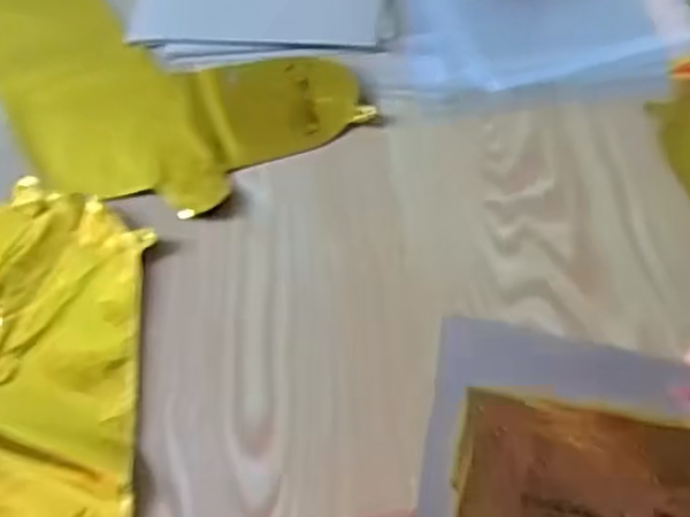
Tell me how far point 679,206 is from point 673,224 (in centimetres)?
1.9

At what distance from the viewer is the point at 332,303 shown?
47.2cm

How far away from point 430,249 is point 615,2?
1.046 feet

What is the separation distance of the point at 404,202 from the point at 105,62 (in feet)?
0.967

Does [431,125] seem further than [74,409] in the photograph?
Yes

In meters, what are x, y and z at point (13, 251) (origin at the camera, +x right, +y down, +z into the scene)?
(-0.230, -0.005, 0.511)

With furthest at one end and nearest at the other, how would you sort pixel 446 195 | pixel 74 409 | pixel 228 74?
pixel 228 74
pixel 446 195
pixel 74 409

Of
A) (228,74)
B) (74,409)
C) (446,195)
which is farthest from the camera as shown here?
(228,74)

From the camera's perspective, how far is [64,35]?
2.095 feet

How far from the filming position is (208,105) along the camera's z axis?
0.600m

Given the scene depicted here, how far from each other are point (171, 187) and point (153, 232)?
45 mm

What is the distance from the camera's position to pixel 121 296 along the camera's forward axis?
0.484m

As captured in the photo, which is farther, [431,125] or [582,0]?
[582,0]

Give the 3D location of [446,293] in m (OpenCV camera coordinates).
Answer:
(0.064, 0.023, 0.472)

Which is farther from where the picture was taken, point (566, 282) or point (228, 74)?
point (228, 74)

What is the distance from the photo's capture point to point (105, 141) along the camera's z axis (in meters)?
0.578

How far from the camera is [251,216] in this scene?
20.59 inches

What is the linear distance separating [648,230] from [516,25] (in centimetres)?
23.8

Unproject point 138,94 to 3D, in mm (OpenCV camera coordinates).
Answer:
(-168, -132, 609)

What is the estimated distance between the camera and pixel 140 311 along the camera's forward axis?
1.566 feet

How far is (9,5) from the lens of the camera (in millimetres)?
637

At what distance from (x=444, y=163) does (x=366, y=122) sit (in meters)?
0.073

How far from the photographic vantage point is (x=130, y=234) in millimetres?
509
